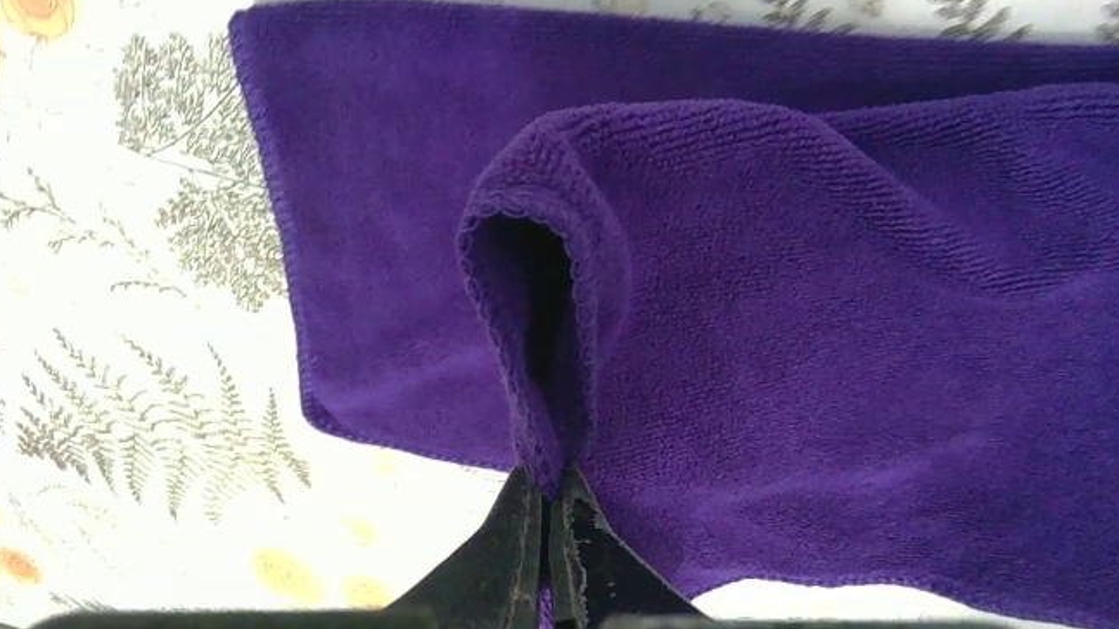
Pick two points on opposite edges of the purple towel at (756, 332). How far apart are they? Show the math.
Physical span: about 15.3 cm
Edges: (740, 578), (776, 32)
Apparent span = sqrt((776 - 740)^2 + (578 - 32)^2) = 547 px
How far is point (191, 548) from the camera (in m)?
0.351
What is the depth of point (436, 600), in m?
0.081
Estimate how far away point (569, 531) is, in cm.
10.5
